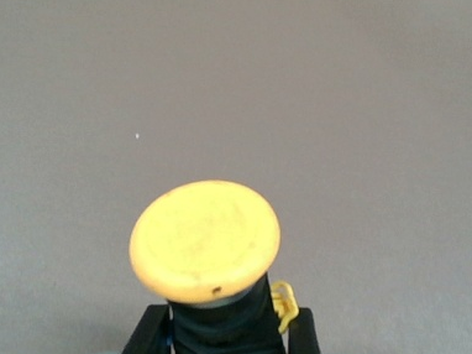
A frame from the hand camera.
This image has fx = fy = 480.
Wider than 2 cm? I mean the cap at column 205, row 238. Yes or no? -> Yes.
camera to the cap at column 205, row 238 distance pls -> 12.0 cm.
